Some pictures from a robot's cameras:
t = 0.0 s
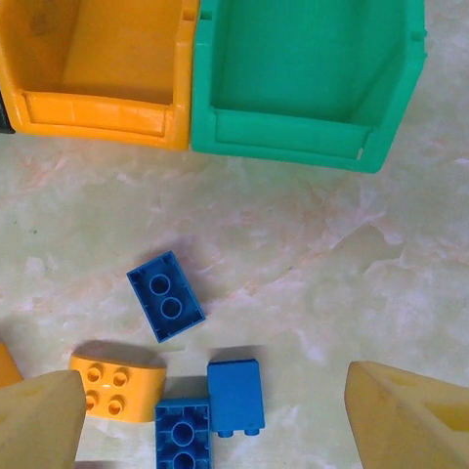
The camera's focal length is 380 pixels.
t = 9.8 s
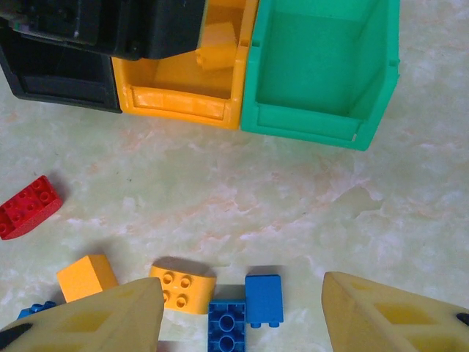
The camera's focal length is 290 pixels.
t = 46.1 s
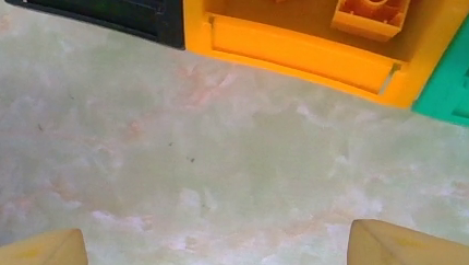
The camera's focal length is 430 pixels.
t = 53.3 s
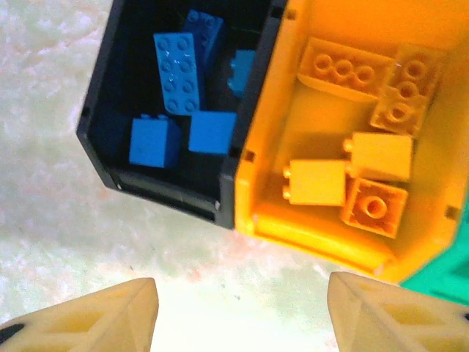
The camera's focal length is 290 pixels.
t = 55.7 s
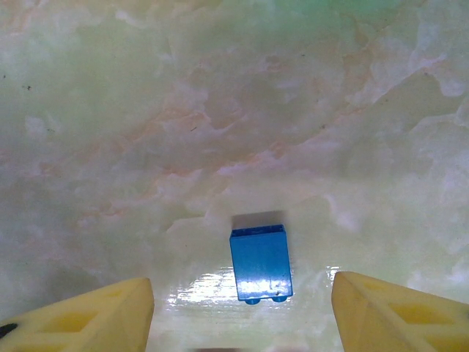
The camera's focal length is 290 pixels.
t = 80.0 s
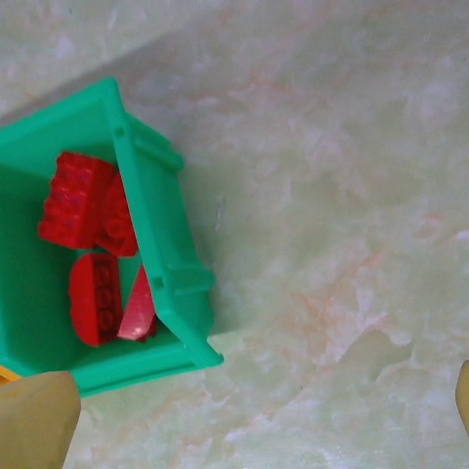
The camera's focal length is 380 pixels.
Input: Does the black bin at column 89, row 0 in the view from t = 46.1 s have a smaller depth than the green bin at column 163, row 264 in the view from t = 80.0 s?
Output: No.
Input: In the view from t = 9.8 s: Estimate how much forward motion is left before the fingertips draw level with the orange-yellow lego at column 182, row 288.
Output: 4.5 in.
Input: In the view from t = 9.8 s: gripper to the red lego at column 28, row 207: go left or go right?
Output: Left.
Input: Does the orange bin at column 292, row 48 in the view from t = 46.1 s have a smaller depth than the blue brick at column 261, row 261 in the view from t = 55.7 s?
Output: No.
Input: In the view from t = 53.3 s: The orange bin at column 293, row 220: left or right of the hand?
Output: Right.
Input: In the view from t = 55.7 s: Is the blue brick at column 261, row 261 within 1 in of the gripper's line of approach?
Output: No.
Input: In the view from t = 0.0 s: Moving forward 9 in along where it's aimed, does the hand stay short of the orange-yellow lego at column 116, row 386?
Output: No.
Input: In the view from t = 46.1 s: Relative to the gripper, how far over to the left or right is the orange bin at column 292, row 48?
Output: Right by 1.6 in.
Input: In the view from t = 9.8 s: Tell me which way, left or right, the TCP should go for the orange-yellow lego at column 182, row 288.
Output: Left.
